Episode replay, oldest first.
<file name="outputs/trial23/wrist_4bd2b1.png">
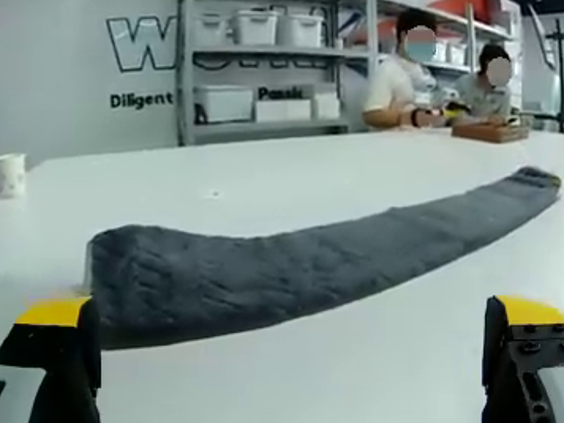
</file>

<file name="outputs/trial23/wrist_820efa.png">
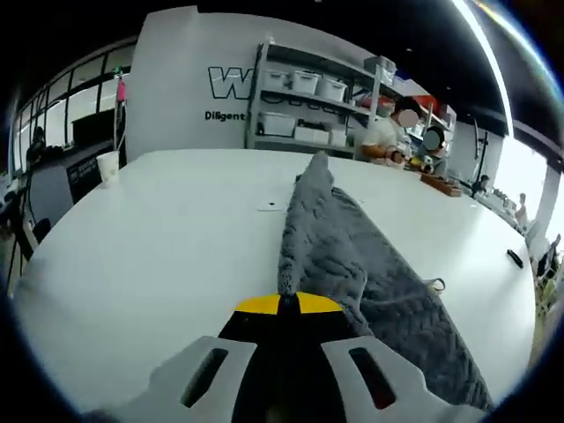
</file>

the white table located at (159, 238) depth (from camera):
21 centimeters.
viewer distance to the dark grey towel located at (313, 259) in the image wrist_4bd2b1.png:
32 centimeters.
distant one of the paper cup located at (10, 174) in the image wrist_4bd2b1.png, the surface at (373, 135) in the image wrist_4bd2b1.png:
The surface at (373, 135) in the image wrist_4bd2b1.png.
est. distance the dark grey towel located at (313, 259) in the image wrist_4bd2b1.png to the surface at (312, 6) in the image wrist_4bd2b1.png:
315 centimeters.
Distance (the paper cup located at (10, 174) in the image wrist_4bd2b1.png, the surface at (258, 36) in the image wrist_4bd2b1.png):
197 centimeters.
